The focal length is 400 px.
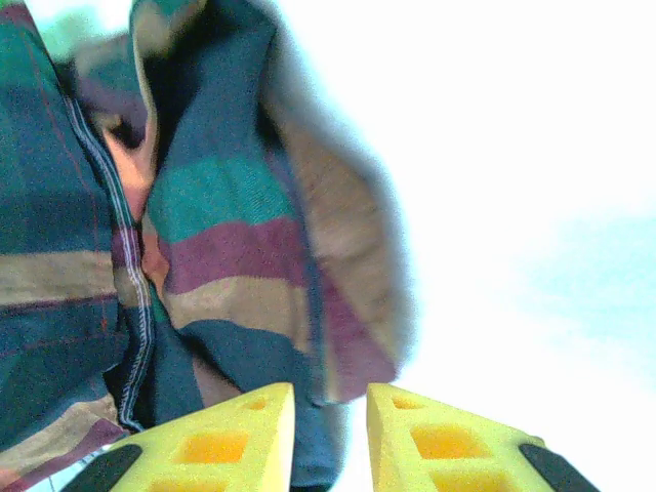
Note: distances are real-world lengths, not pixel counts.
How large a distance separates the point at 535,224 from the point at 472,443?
10.4 centimetres

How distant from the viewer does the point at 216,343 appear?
24.2cm

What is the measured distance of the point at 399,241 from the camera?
18.2 centimetres

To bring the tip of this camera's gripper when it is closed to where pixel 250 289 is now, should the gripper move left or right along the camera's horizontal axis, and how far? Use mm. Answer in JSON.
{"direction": "left", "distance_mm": 41}

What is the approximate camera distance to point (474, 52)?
0.144 meters

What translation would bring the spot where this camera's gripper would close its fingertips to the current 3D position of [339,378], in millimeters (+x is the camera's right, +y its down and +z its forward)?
(5, 26, 99)

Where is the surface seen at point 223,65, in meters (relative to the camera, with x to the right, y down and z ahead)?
(-0.047, -0.083, 0.180)

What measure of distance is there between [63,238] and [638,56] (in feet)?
0.982

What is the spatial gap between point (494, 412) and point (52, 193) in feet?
0.908

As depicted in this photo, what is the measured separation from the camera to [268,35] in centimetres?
17.7

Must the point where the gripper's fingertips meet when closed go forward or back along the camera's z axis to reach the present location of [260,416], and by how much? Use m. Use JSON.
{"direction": "back", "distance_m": 0.020}

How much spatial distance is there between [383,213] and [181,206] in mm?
109

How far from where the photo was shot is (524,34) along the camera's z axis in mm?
134

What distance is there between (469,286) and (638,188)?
0.067 m

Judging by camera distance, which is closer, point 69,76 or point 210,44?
point 210,44

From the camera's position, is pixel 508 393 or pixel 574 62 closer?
pixel 574 62

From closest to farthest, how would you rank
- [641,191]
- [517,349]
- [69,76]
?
1. [641,191]
2. [517,349]
3. [69,76]

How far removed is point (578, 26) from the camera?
4.94 inches

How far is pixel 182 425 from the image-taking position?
0.070 meters

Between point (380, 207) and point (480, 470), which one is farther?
point (380, 207)

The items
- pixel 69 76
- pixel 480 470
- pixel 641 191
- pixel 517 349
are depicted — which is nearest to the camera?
pixel 480 470

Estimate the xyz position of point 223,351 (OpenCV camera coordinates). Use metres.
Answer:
(-0.062, 0.060, 0.240)

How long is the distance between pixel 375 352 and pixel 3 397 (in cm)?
20.3

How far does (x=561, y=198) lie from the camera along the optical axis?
14.1cm

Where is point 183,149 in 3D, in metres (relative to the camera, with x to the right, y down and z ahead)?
(-0.072, -0.051, 0.201)

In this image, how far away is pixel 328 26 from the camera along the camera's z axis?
0.567 feet

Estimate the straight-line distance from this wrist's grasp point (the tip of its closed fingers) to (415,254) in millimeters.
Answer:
100
